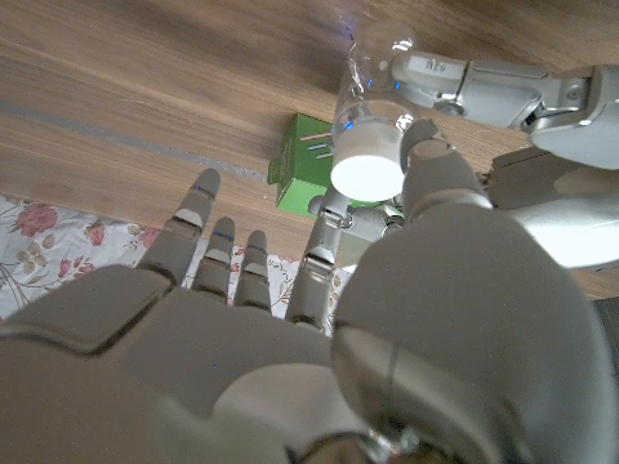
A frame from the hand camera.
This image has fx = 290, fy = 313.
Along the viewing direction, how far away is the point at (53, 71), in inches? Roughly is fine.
Somewhere near 10 inches.
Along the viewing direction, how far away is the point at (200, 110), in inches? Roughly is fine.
Somewhere near 11 inches.
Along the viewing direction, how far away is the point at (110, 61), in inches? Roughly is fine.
Somewhere near 10 inches.
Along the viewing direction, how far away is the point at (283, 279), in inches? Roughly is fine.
Somewhere near 25 inches.
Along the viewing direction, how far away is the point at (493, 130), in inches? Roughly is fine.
Somewhere near 12 inches.
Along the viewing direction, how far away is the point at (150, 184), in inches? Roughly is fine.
Somewhere near 16 inches.
